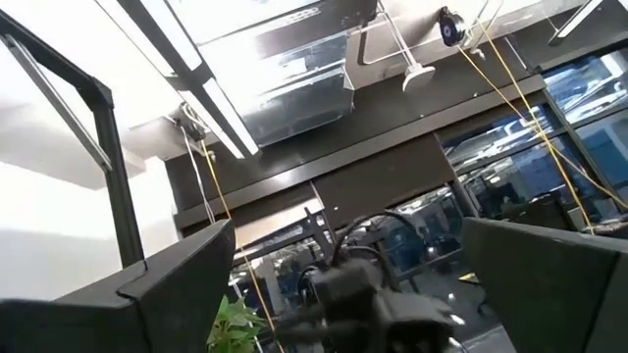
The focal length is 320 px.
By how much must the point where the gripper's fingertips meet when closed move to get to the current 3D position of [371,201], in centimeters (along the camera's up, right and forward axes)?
(-27.1, 57.9, 356.1)

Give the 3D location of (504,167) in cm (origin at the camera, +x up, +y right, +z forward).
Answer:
(11.1, 220.3, 375.9)

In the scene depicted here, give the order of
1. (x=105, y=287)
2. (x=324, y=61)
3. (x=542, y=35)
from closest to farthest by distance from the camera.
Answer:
(x=105, y=287) < (x=324, y=61) < (x=542, y=35)

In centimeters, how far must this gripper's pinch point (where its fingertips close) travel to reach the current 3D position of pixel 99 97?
93.2

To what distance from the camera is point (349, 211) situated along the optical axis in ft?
11.996

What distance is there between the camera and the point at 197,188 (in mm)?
3818

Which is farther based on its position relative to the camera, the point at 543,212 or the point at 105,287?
the point at 543,212

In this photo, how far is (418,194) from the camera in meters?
3.712

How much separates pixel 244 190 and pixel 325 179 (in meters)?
0.961

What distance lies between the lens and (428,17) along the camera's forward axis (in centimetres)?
325.1

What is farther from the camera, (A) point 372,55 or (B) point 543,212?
(A) point 372,55

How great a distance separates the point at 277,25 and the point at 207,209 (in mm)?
2272

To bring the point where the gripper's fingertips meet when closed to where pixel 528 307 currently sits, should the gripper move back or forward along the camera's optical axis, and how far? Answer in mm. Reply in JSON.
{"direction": "back", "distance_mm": 31}

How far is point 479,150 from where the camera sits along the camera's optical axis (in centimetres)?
381.6

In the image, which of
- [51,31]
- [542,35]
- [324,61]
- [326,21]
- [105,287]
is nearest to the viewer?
[105,287]

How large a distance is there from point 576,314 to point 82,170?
3097mm

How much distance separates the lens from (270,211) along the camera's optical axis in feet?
12.169

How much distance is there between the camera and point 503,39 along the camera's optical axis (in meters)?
4.064

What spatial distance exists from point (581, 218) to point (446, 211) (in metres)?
1.446

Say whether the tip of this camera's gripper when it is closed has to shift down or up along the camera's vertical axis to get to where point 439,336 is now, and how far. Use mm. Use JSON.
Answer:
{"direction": "down", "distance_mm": 106}

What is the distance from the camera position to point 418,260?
3.573 meters

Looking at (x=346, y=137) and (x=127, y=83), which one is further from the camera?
(x=346, y=137)

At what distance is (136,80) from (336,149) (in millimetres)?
2159

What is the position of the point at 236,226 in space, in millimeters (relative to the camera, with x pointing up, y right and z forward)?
(-578, -972, 3687)

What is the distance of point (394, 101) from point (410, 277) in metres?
2.110

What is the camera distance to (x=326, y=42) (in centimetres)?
271.1

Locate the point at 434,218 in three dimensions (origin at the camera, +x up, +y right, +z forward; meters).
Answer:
(-0.485, 1.323, 3.676)
